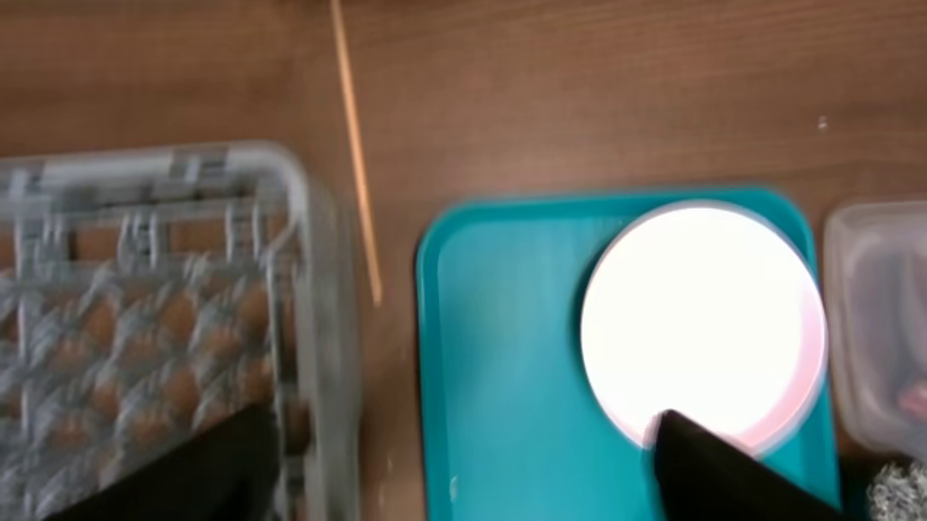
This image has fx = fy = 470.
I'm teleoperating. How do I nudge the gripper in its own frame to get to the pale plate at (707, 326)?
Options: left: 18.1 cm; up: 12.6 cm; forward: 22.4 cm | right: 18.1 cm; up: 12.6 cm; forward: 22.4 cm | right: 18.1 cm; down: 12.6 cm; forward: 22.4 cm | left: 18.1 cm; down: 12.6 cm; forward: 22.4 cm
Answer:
right: 18.1 cm; down: 12.6 cm; forward: 22.4 cm
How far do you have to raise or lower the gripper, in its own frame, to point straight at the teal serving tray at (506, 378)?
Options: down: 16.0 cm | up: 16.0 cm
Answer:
down: 16.0 cm
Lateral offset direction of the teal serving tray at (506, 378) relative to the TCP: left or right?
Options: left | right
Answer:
right
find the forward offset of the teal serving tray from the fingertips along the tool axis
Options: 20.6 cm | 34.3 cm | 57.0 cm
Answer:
20.6 cm
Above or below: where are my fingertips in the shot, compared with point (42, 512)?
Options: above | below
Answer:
above
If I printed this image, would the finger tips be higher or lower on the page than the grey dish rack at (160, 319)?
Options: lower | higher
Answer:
lower
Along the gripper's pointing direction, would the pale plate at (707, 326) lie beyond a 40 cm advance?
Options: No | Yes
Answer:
No
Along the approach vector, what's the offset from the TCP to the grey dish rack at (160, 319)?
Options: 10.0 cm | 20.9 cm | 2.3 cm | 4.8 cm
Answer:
20.9 cm
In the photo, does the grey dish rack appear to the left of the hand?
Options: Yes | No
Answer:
Yes
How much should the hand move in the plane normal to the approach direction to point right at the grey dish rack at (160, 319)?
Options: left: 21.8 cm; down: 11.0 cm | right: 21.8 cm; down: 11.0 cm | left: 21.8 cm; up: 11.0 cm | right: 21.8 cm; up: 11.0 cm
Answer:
left: 21.8 cm; down: 11.0 cm
